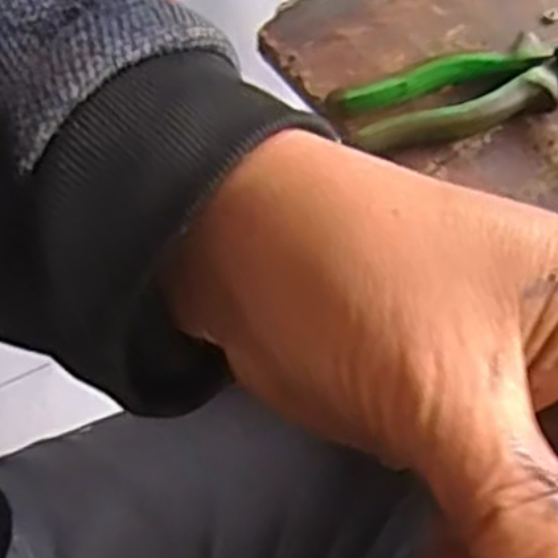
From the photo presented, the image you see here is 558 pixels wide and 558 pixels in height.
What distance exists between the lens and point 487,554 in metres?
0.184

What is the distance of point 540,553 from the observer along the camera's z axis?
0.181 m

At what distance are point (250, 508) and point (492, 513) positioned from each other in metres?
0.338

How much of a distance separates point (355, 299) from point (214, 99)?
66 mm

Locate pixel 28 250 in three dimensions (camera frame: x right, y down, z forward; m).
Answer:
(-0.060, -0.007, 0.242)

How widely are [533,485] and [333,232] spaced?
64 millimetres

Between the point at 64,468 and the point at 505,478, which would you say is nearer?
the point at 505,478

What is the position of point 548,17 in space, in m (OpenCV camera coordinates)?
(0.163, -0.159, 0.568)

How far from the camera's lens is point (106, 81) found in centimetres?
23.2

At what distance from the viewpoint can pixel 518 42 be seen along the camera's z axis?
1.762 ft

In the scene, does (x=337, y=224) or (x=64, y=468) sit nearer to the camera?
(x=337, y=224)

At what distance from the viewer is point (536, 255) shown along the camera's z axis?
198mm

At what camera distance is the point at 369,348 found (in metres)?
0.193

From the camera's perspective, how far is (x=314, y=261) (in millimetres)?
200

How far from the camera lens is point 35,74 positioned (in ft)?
0.752

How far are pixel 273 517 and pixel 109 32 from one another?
332mm

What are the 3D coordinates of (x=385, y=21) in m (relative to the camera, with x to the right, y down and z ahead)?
(0.065, -0.156, 0.579)

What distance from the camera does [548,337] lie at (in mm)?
197

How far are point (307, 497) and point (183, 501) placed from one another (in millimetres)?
63

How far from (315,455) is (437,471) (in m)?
0.321
